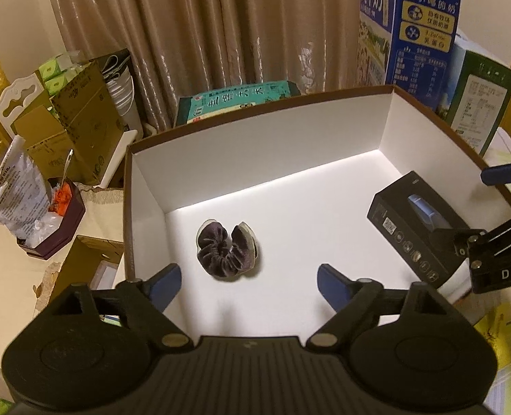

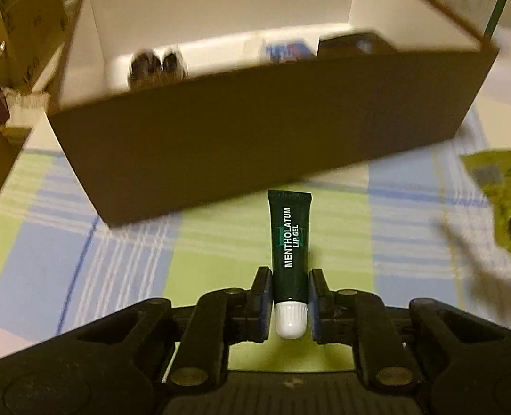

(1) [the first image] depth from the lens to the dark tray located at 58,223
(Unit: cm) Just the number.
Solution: 60.0
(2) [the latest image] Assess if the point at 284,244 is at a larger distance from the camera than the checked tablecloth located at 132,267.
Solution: No.
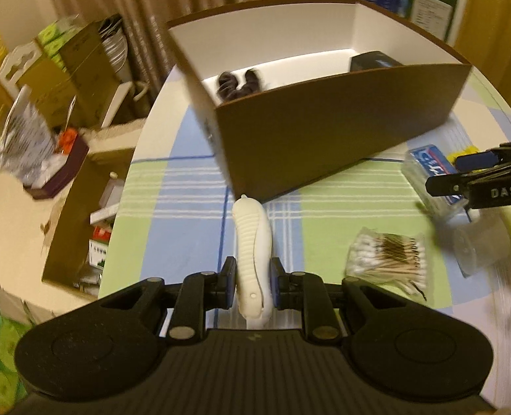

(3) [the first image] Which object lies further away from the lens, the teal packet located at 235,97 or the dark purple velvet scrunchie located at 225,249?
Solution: teal packet
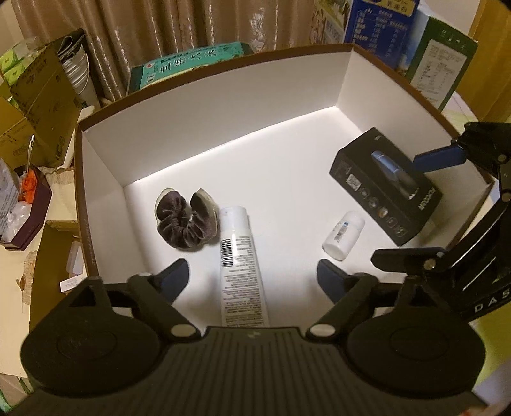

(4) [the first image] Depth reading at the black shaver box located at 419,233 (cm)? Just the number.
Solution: 21.6
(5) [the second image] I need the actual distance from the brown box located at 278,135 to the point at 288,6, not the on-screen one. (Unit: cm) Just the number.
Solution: 25.6
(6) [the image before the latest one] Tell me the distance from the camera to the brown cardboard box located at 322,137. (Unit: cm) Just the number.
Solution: 18.2
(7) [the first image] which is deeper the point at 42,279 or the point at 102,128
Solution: point at 102,128
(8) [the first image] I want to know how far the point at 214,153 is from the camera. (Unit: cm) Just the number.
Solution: 26.6
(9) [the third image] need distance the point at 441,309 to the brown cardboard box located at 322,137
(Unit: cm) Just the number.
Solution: 18.8
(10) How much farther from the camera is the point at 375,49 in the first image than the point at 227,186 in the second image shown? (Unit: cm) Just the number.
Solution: 4.0
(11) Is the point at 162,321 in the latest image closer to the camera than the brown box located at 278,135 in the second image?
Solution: Yes.
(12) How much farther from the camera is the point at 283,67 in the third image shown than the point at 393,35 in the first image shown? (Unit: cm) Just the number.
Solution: 12.2
